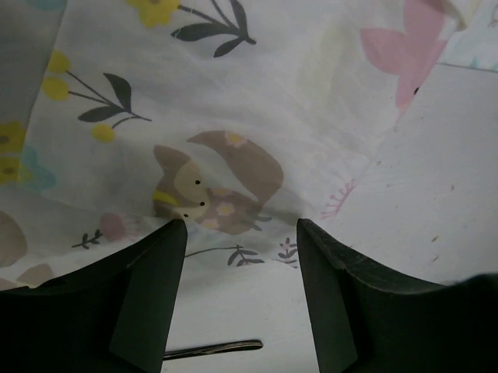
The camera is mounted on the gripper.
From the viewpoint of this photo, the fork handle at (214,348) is 8.7 inches away.
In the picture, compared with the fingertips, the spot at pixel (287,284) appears lower.
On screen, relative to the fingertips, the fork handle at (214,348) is lower.
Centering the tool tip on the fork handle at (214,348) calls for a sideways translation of 0.8 inches to the left.
